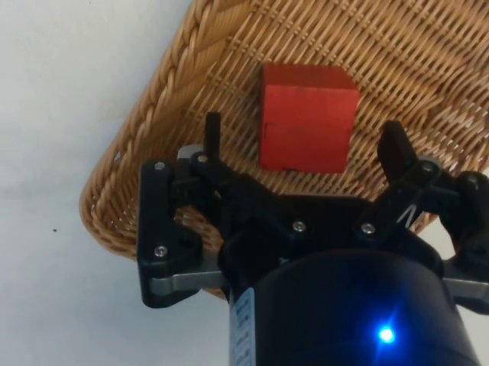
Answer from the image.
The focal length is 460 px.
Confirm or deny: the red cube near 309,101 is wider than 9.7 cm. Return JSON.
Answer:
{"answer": false}
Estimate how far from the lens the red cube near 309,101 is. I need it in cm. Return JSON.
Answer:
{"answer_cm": 23.9}
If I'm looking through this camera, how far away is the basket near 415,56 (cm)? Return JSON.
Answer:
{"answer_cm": 28.3}
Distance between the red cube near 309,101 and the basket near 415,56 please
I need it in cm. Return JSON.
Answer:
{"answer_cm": 8.9}
